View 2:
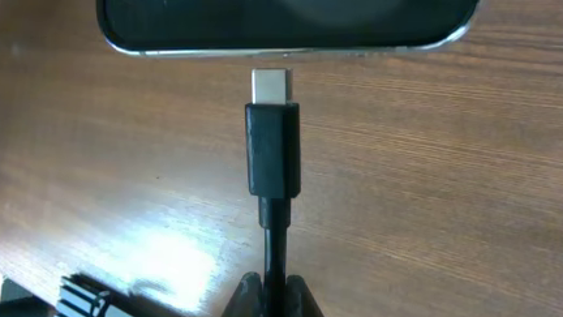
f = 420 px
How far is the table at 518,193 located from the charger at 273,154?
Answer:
Around 309 millimetres.
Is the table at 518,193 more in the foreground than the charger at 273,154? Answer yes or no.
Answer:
No.
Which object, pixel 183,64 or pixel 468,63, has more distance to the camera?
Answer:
Pixel 183,64.
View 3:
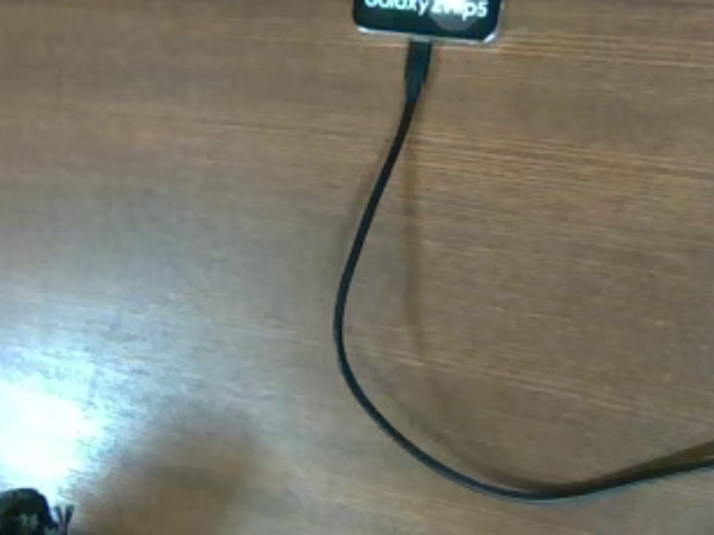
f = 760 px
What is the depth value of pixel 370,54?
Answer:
Around 359 millimetres.
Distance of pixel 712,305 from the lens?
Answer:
Around 304 millimetres.
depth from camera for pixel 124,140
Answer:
Around 417 millimetres.
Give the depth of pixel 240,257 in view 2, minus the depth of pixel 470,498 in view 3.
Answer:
111 millimetres.
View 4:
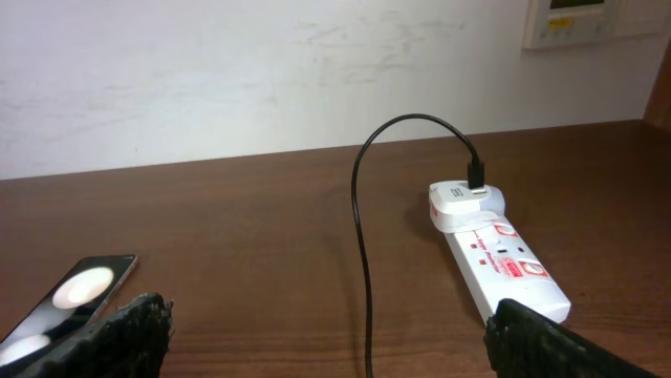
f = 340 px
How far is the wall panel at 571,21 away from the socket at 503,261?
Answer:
Around 454 millimetres.
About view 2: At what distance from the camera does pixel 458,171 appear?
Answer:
Around 355 millimetres.
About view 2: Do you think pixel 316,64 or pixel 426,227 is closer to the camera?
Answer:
Pixel 426,227.
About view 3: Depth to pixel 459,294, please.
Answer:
Around 348 millimetres.
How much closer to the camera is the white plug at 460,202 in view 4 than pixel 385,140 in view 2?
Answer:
52 millimetres.
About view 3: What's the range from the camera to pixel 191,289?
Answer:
Around 405 millimetres.
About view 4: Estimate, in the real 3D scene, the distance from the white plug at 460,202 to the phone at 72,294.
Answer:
Around 405 millimetres.
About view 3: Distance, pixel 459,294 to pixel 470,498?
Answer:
Around 96 millimetres.
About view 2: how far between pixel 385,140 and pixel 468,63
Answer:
Around 96 millimetres.
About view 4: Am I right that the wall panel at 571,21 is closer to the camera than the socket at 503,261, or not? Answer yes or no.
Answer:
No.
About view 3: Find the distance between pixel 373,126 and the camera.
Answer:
Around 360 millimetres.
